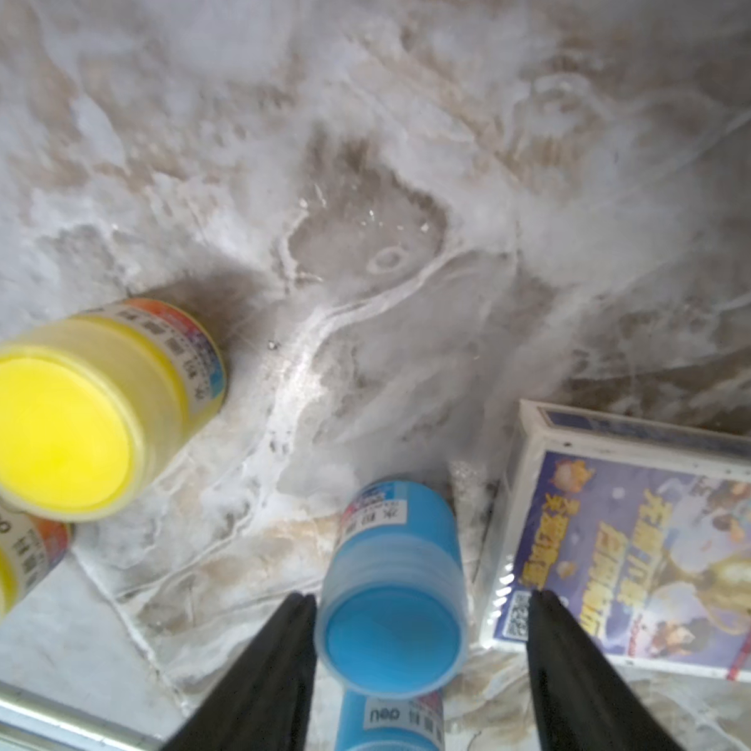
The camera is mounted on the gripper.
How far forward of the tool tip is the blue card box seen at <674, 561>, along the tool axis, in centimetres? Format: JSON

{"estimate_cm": 1.0}

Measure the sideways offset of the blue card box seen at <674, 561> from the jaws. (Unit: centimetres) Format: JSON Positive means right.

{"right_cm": 6.0}

